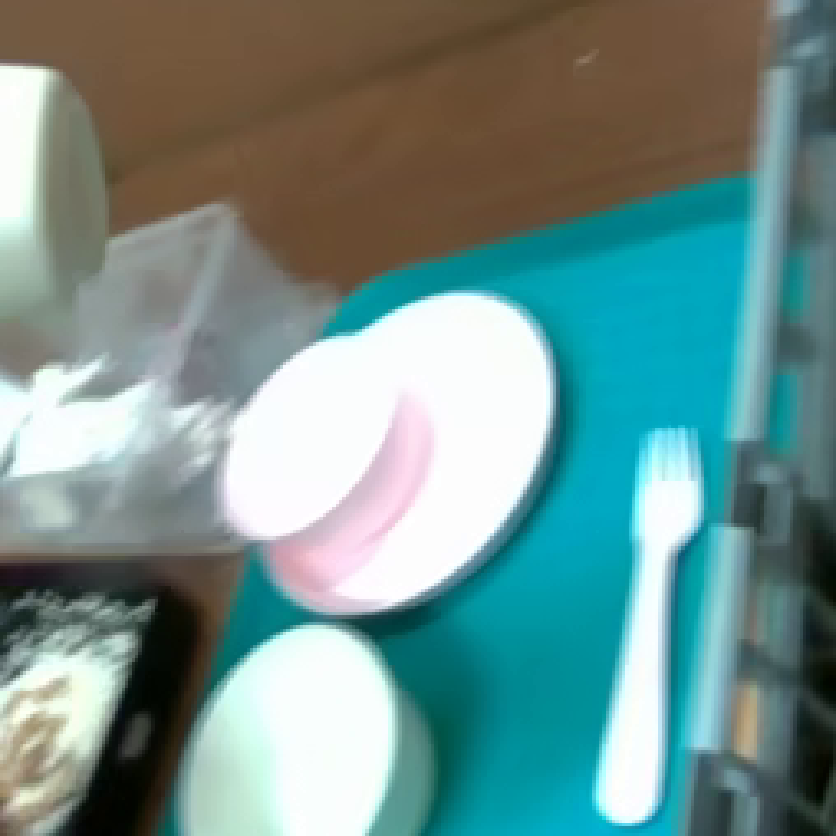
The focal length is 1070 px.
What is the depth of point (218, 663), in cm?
57.0
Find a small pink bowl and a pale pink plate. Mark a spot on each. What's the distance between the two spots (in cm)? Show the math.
Small pink bowl: pixel (324, 465), depth ≈ 53.8 cm
Pale pink plate: pixel (462, 357), depth ≈ 56.6 cm
Offset across the image ≈ 9.2 cm
Depth offset = 56.6 - 53.8 = 2.8 cm
Distance = sqrt(offset across the image^2 + depth offset^2) = sqrt(9.2^2 + 2.8^2) = 9.6 cm
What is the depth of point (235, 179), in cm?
89.4
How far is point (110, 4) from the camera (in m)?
0.857
